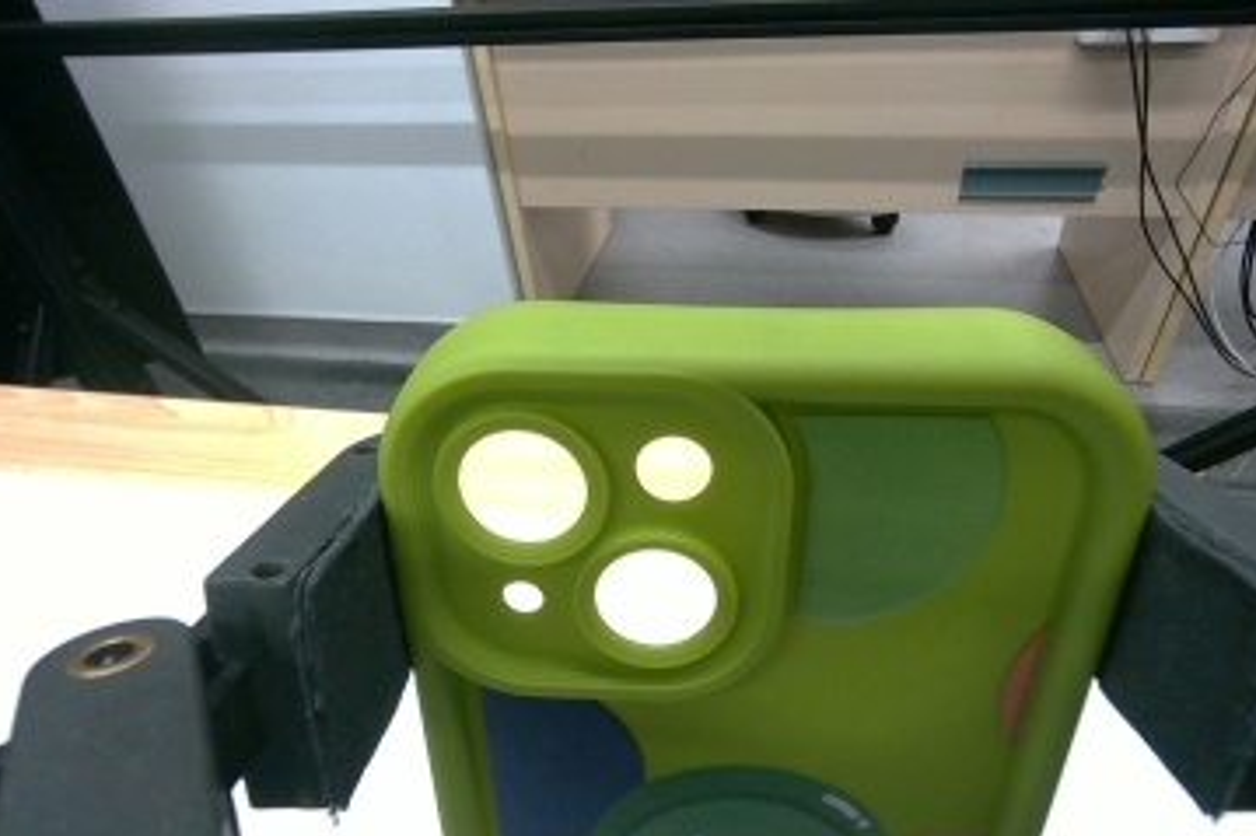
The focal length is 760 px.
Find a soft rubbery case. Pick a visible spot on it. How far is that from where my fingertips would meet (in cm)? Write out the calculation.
Where the fingertips would meet: pixel (726, 462), depth ≈ 11.2 cm
Soft rubbery case: pixel (757, 638), depth ≈ 7.9 cm
Forward = object depth − fingertip depth = 7.9 − 11.2 = -3.3 cm
Right of the fingertips ≈ 0.1 cm
Down from the fingertips ≈ 1.6 cm
Total distance = √(forward² + right² + down²) = √((-3.3)² + 0.1² + 1.6²) = 3.7 cm
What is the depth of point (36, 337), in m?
1.32
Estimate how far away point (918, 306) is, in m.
1.67
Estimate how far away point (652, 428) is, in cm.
7.4
